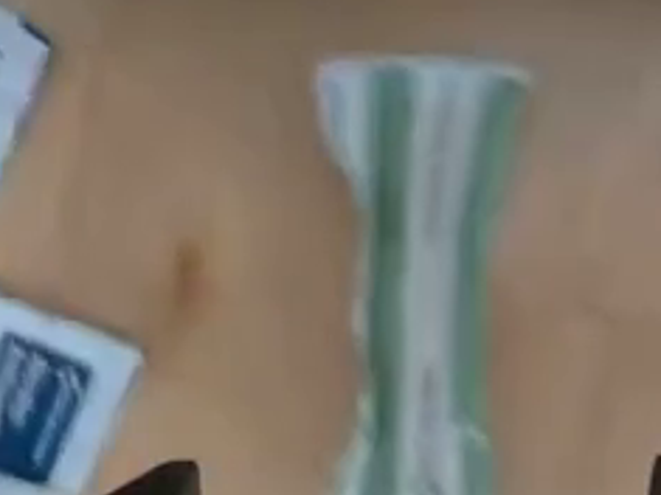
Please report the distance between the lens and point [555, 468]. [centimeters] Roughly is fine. 16 centimeters
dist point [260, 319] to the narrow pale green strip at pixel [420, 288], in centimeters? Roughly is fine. 3 centimeters
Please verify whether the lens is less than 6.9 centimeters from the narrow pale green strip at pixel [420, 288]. nope
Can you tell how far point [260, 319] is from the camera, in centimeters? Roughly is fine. 16 centimeters
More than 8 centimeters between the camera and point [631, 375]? yep
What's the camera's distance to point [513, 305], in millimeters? 161 millimeters
